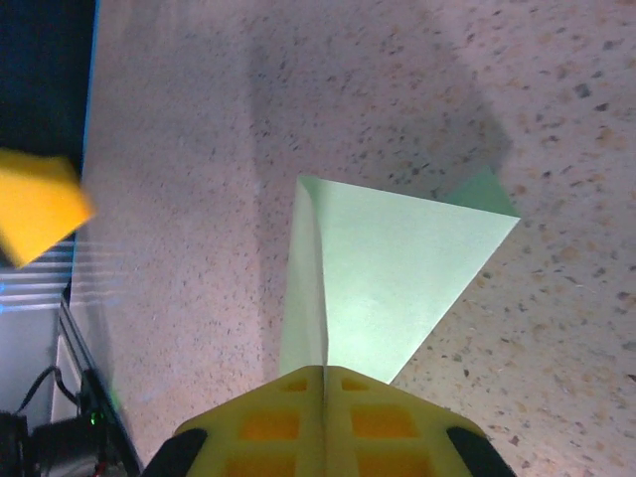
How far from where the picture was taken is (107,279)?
0.460 metres

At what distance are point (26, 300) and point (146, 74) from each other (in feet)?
1.545

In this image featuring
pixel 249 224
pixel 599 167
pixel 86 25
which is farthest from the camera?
pixel 86 25

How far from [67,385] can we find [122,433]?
27.3 cm

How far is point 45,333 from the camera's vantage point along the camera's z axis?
0.659 metres

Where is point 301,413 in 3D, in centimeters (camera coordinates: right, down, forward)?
(-0.3, 3.0, 6.9)

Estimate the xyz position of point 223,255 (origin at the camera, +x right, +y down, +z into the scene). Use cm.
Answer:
(-6.5, 0.9, 26.2)

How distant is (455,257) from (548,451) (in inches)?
2.56

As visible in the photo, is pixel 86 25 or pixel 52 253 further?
pixel 52 253

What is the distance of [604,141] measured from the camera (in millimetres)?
108

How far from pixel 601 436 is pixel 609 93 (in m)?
0.096

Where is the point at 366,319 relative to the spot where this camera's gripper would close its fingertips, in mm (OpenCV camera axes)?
(18, -3, 65)

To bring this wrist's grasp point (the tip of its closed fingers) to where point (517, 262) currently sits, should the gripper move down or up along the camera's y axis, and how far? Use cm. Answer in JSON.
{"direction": "up", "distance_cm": 2.8}

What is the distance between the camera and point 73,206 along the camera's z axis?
0.179 metres

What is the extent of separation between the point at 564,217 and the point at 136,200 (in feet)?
1.251

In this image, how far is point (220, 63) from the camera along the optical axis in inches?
10.72

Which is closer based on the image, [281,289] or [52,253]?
[281,289]

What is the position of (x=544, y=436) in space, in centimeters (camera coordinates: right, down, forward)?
(6.9, 5.9, 11.8)

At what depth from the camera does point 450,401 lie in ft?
0.460

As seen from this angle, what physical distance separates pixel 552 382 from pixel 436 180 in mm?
77

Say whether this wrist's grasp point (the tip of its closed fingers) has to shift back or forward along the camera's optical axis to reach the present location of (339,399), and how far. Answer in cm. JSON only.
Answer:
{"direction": "back", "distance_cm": 2.0}

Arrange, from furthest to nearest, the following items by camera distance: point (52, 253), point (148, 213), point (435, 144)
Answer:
point (52, 253)
point (148, 213)
point (435, 144)

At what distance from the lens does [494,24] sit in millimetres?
132

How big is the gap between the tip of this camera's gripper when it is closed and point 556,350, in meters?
0.074

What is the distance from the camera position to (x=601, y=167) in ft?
0.357

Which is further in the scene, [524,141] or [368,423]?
[524,141]

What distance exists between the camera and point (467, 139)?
0.138 m
